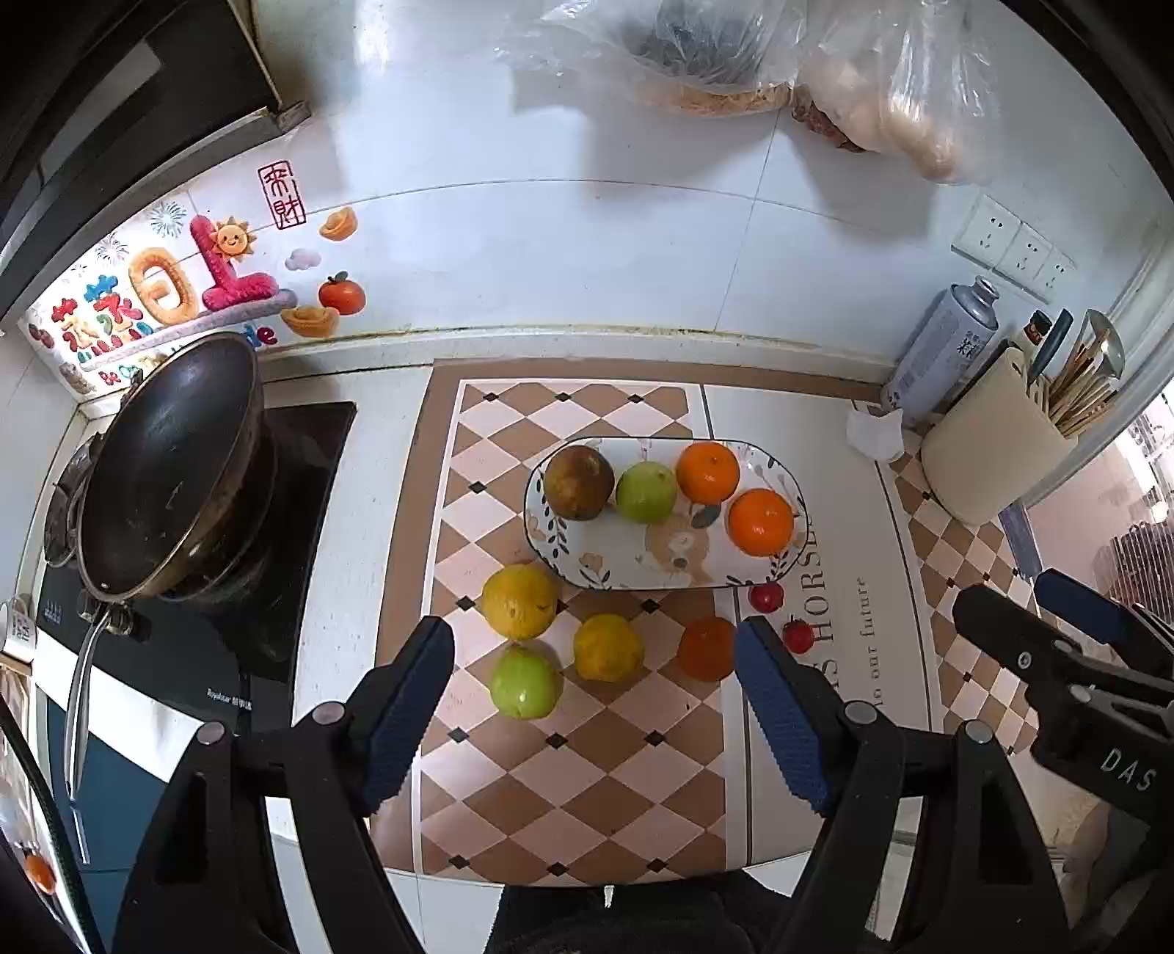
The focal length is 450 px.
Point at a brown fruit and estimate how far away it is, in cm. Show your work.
Location: (580, 481)
Endpoints: (559, 515), (595, 450)
Size in pixels = √((595 - 559)² + (515 - 450)²) = 74 px
True size ≈ 6.5 cm
Distance = focal length · true size / size in pixels = 450 · 6.5 / 74 = 39.5 cm
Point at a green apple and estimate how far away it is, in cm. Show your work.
Location: (646, 492)
Endpoints: (615, 492), (677, 492)
Size in pixels = 677 - 615 = 62 px
True size ≈ 5.4 cm
Distance = focal length · true size / size in pixels = 450 · 5.4 / 62 = 39.2 cm
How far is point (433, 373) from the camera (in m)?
0.521
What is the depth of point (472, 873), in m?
0.274
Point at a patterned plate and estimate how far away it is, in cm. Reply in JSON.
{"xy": [609, 551], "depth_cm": 41.5}
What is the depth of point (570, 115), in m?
0.277
